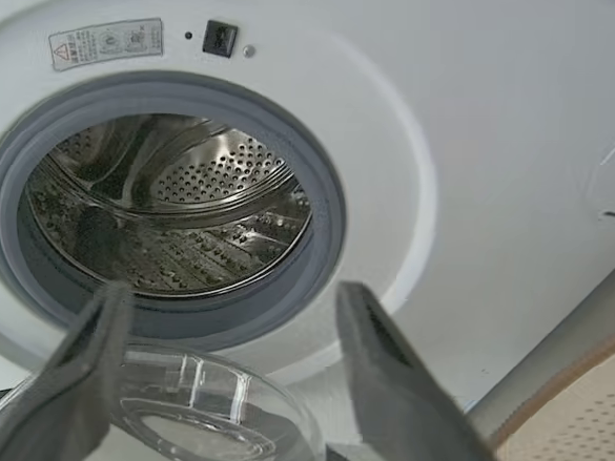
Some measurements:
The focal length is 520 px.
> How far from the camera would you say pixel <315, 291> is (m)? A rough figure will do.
Roughly 0.56 meters.
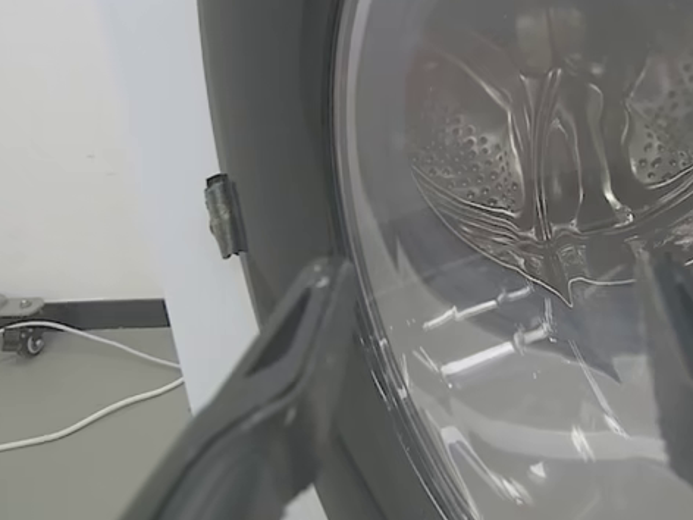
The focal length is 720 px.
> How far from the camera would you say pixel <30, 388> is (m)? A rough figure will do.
Roughly 1.16 meters.
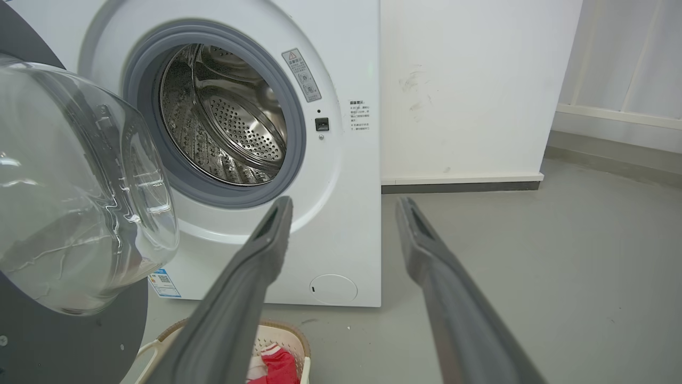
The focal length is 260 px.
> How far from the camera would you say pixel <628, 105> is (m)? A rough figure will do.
Roughly 1.09 meters.
